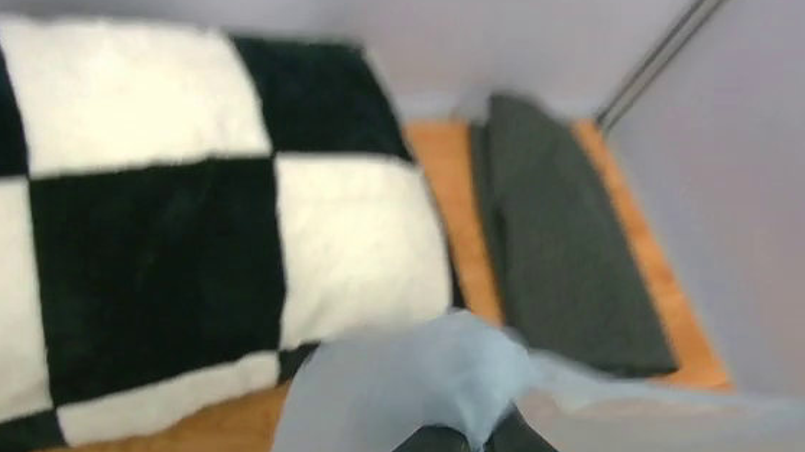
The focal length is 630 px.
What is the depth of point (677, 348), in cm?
82.4
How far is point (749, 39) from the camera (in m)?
0.80
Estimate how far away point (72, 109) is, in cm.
38.9
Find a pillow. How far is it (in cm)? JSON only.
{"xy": [149, 215], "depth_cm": 39.2}
